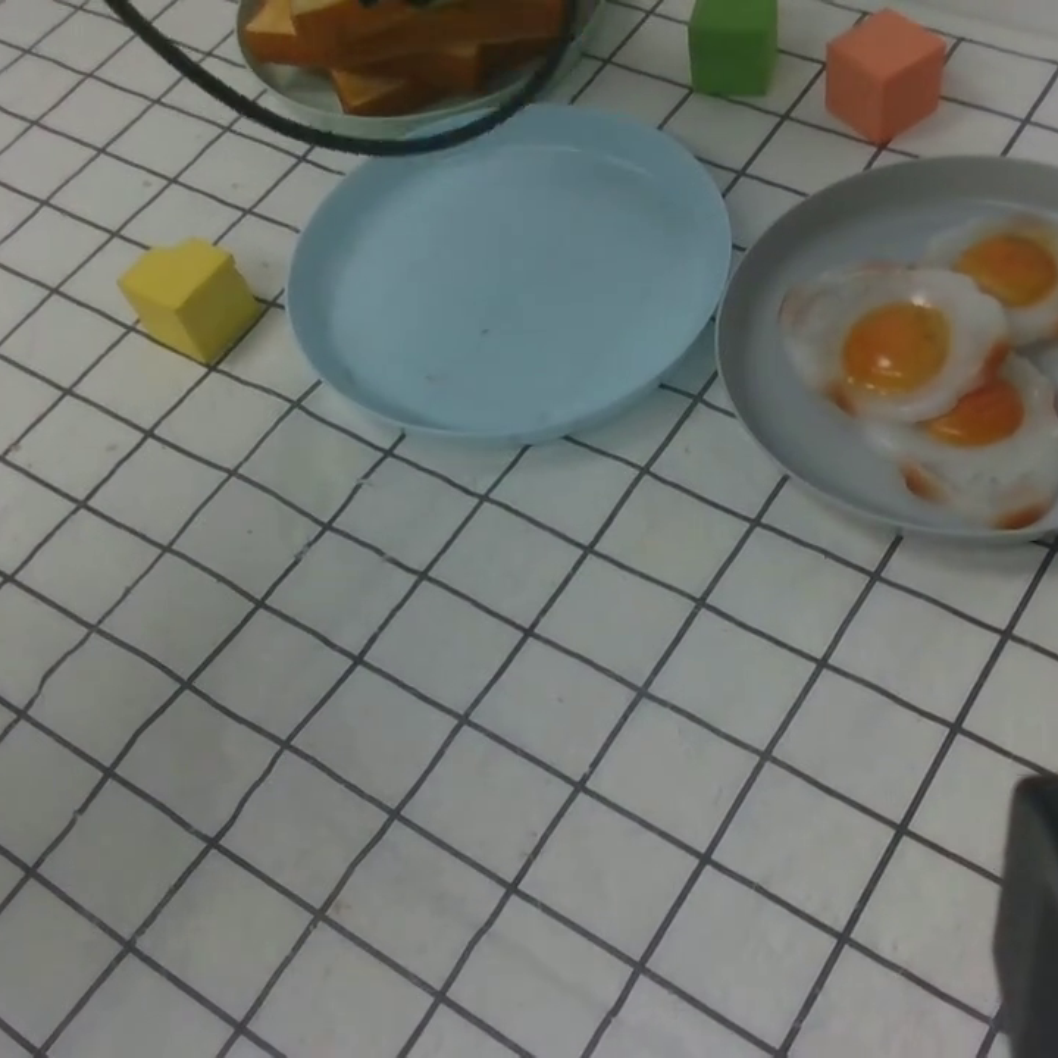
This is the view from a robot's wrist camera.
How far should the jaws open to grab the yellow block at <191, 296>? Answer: 49 mm.
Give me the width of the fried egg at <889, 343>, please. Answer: 84 mm.
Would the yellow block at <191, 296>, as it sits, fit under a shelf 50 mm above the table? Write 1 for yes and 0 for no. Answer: 1
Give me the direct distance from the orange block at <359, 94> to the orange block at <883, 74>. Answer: 236 mm.
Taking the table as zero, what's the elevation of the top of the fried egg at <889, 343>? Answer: 21 mm.
